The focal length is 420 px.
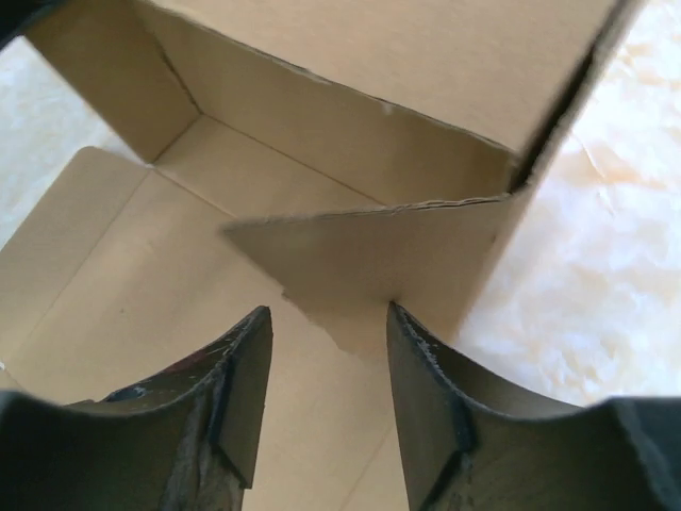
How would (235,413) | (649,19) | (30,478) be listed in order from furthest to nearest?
(649,19) → (235,413) → (30,478)

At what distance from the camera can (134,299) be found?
0.30 metres

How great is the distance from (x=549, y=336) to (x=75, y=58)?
318 mm

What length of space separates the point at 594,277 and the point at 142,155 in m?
0.32

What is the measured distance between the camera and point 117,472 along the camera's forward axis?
48 millimetres

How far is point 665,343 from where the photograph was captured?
9.32 inches

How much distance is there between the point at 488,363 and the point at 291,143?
0.625 feet

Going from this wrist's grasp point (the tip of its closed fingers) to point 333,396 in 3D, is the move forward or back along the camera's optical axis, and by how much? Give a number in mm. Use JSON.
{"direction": "forward", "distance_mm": 107}

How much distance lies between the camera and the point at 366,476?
0.24 meters

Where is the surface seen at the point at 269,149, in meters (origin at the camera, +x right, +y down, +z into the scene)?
(-0.053, -0.083, 0.315)

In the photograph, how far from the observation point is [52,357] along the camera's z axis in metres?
0.29

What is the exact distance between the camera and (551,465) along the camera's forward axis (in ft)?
0.15

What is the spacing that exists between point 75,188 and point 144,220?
0.07 m

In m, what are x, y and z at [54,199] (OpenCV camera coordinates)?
(-0.231, -0.048, 0.334)

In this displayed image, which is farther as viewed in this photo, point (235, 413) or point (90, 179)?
point (90, 179)

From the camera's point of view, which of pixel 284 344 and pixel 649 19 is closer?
pixel 284 344

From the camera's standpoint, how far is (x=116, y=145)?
34.0 centimetres

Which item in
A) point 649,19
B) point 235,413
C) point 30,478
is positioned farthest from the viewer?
point 649,19

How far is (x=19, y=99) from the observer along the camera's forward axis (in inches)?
14.72

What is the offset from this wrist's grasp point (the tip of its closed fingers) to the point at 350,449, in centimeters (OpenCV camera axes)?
(1.0, 9.3, 9.7)

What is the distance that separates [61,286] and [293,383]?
19.5 centimetres

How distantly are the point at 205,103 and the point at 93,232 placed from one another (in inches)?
5.18

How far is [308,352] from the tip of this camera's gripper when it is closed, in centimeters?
12.5

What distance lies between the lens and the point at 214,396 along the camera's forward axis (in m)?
0.08

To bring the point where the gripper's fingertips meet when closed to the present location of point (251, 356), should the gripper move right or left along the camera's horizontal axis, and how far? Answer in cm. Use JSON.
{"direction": "left", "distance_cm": 1.9}

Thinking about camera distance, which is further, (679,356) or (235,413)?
(679,356)

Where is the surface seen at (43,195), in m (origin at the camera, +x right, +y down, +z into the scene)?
(-0.244, -0.052, 0.338)
